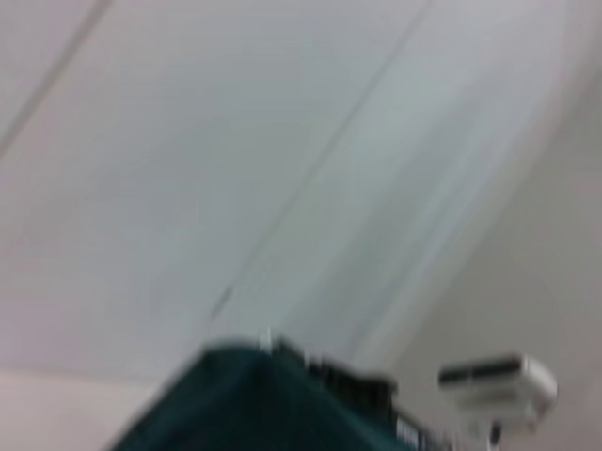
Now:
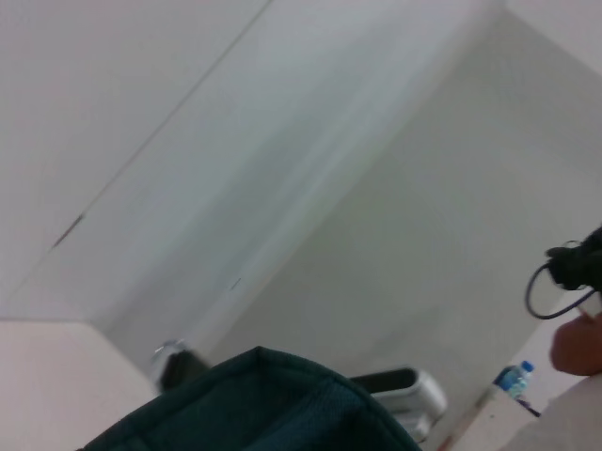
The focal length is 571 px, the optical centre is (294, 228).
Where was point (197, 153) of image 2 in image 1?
[316, 210]
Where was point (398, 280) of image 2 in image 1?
[527, 331]
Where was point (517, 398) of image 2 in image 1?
out of view
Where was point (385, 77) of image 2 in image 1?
[484, 130]
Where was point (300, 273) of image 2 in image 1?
[423, 330]
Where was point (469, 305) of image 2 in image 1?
out of view
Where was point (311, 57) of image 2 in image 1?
[409, 118]
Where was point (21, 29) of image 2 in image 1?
[186, 118]
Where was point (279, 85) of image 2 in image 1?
[383, 145]
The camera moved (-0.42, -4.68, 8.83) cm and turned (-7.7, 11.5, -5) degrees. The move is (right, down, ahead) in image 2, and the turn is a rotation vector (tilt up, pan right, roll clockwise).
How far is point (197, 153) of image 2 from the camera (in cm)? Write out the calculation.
In image 1: (316, 210)
Lens distortion: small
Without the rotation = (316, 210) rotated by (7.7, -11.5, 5) degrees = (205, 128)
Parallax in y = 128 − 153 = -25 px
Pixels from centre = 128 − 228 = -100 px
Depth = (focal length × move down − pixels from centre × move ahead) / parallax = (571 × (-4.68) − (-100) × 8.83) / (-25) = (-2672.28 − (-883)) / (-25) = -1789.28 / (-25) = 71.6 cm
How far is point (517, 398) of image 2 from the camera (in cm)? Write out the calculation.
In image 1: out of view, so can't triangulate
Depth by eye ≈ 167.6 cm
